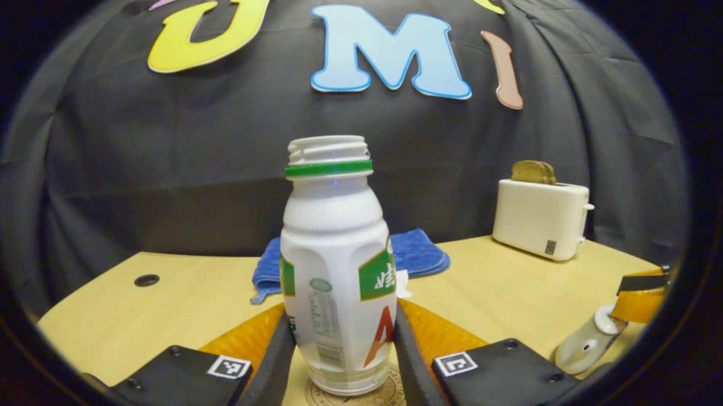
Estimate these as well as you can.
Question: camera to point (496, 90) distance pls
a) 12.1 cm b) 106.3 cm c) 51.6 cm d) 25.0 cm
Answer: c) 51.6 cm

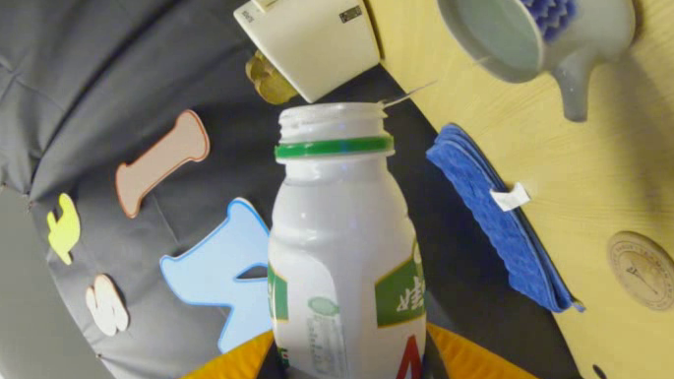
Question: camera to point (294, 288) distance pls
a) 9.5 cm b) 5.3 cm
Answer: a) 9.5 cm

